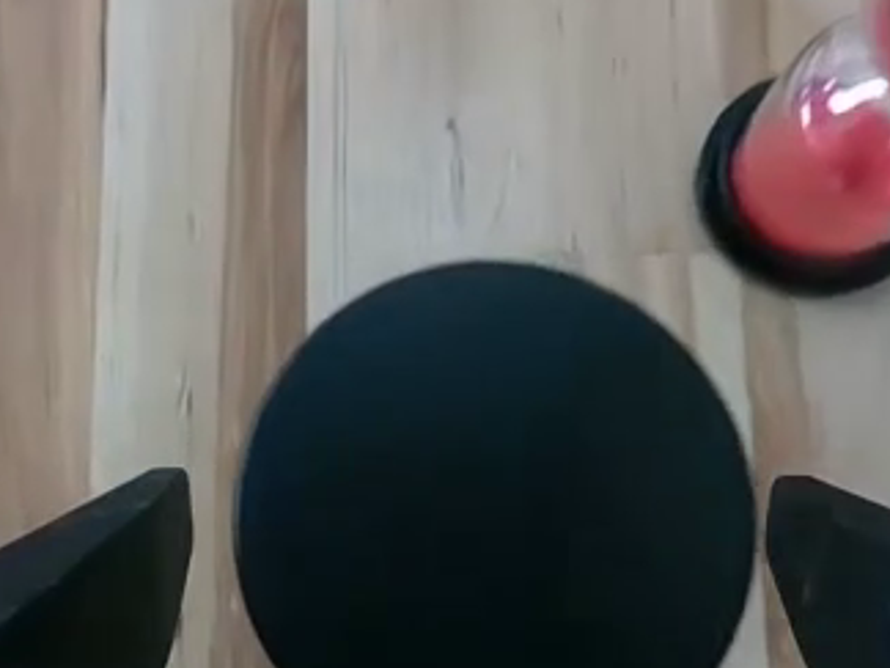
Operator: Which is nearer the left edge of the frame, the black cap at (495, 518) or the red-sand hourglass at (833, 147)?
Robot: The black cap.
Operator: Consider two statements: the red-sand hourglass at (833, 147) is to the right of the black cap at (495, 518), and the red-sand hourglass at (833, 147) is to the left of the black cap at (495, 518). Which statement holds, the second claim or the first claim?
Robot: The first claim.
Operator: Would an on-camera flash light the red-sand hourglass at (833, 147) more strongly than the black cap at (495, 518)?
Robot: No.
